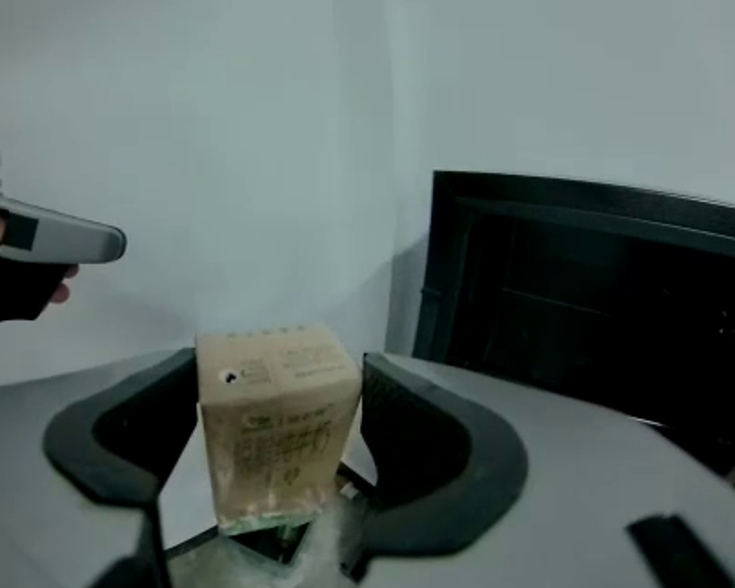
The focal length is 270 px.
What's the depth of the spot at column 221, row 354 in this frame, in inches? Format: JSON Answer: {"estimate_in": 3.4}
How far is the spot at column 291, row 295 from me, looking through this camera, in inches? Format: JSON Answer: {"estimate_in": 24.3}
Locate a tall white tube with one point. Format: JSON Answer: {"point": null}
